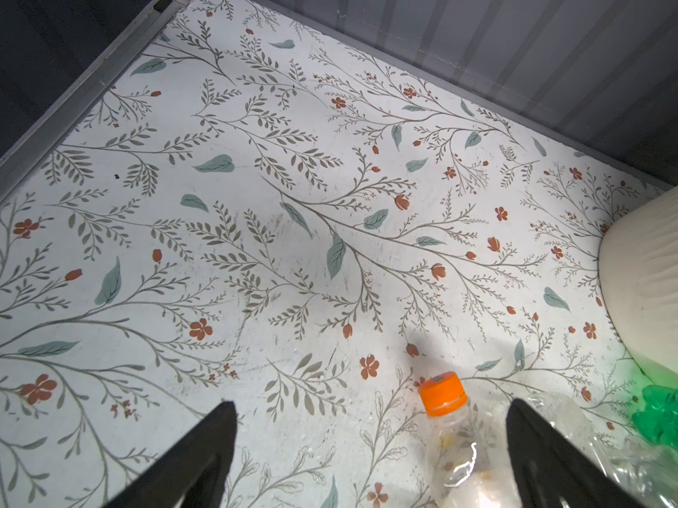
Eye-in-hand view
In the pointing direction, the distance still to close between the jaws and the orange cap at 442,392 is 70 millimeters.
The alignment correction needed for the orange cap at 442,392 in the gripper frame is 50 millimeters to the right and 76 millimeters down.
